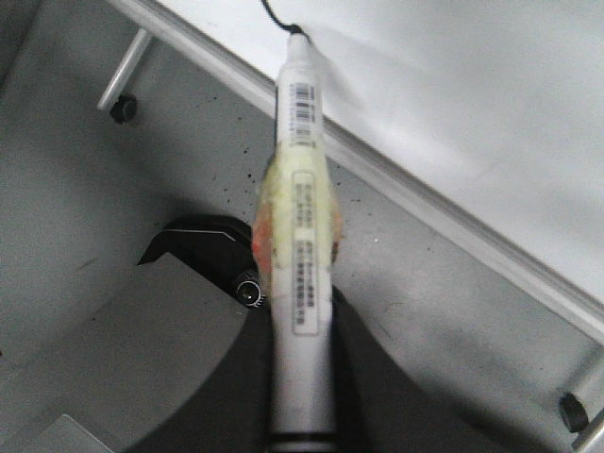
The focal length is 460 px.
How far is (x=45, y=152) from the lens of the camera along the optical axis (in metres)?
1.180

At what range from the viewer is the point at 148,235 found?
1131mm

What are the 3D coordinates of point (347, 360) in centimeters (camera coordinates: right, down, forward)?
(0.8, 2.8, 8.8)

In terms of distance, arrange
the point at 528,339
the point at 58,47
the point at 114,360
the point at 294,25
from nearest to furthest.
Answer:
the point at 294,25
the point at 114,360
the point at 528,339
the point at 58,47

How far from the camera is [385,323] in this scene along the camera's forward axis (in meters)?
1.020

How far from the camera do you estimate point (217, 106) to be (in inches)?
41.80

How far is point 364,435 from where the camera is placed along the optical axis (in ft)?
0.225

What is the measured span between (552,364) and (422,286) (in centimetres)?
30.0

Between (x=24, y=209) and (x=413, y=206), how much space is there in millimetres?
1277

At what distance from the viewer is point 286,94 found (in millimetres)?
136

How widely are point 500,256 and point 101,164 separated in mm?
1131

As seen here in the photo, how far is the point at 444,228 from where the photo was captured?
191 millimetres

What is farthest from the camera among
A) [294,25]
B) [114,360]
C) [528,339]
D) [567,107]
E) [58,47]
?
[58,47]

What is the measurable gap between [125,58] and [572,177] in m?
1.126

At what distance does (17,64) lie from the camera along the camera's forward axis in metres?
1.172

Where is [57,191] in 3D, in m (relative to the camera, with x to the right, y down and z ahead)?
(-0.630, -0.065, 1.182)

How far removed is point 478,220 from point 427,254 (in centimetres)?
83.4

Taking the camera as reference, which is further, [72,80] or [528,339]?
[72,80]

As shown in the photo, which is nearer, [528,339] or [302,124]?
[302,124]

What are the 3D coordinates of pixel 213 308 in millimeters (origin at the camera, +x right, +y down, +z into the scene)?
(-173, 172, 869)

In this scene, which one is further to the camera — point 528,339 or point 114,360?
point 528,339

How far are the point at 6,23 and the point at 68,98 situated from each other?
8.07 inches

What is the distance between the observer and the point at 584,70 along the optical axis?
10.6 cm
